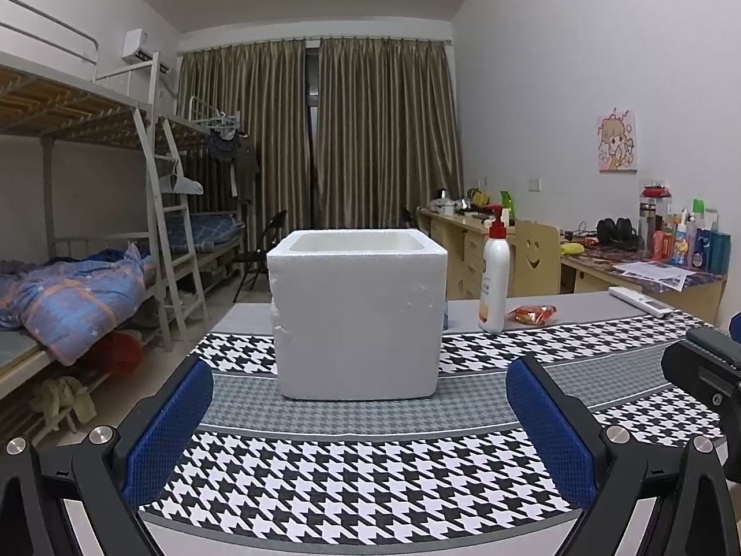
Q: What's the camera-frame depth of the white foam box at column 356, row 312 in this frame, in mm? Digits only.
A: 339
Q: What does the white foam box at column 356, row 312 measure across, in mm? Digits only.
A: 169
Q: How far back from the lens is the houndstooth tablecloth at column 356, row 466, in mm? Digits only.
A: 260
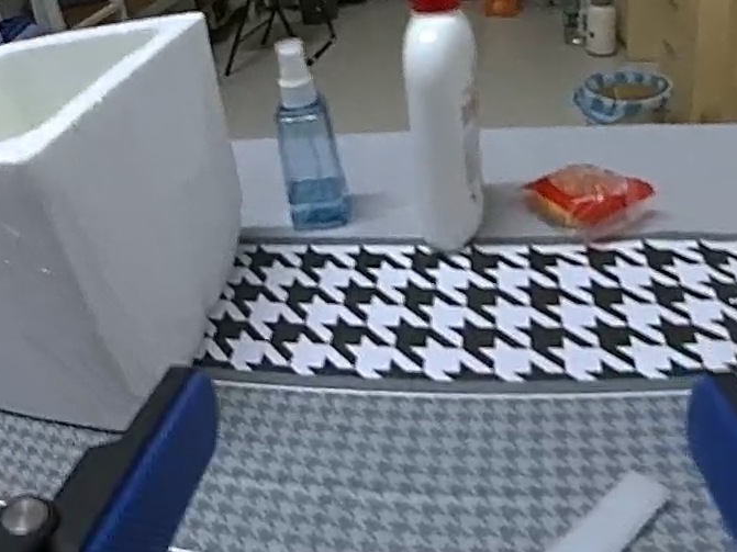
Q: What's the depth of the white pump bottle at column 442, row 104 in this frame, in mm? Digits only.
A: 372
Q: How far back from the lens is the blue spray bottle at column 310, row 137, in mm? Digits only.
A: 428
